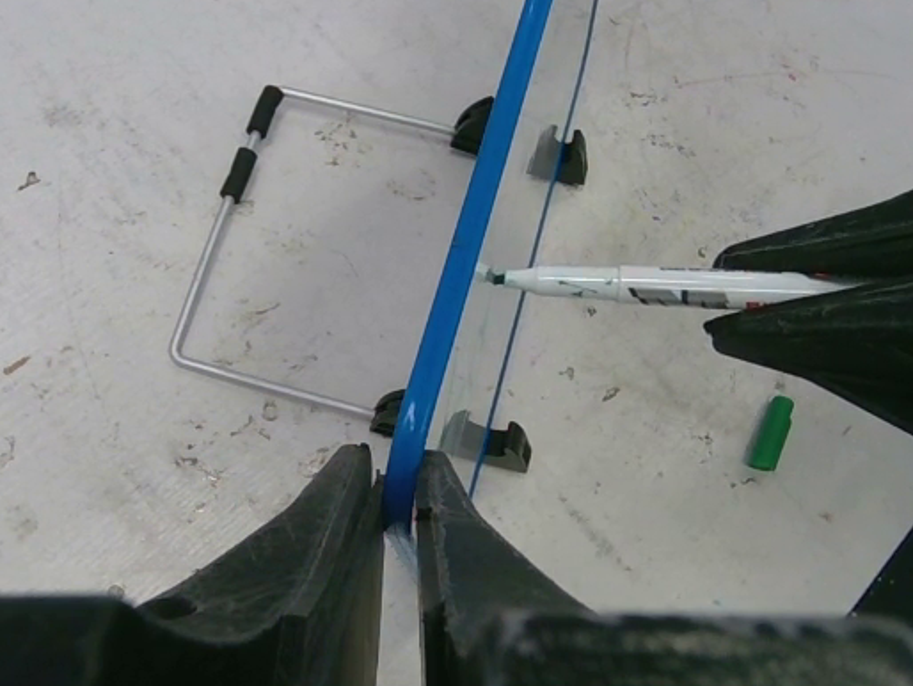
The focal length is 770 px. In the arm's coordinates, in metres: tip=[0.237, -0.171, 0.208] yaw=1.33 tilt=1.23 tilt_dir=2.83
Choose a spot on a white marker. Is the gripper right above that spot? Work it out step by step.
White marker: pixel (654, 287)
Going straight down, the gripper lands at: (395, 464)
Error right in the picture ≈ 0.068 m
Error up in the picture ≈ 0.054 m
Picture right, in the arm's axes = (cos(yaw), sin(yaw)) = (cos(1.33), sin(1.33)) = (0.238, 0.971)
Picture up, in the arm's axes = (-sin(yaw), cos(yaw)) = (-0.971, 0.238)
Move = error right · picture right + error up · picture up = 0.068 · (0.238, 0.971) + 0.054 · (-0.971, 0.238) = (-0.036, 0.079) m
New position = tip + move = (0.237, -0.171) + (-0.036, 0.079) = (0.201, -0.092) m
Length of the move = √((-0.036)² + 0.079²) = 0.087 m
Lined up (within 0.02 m)? 0.087 ≥ 0.02, so no
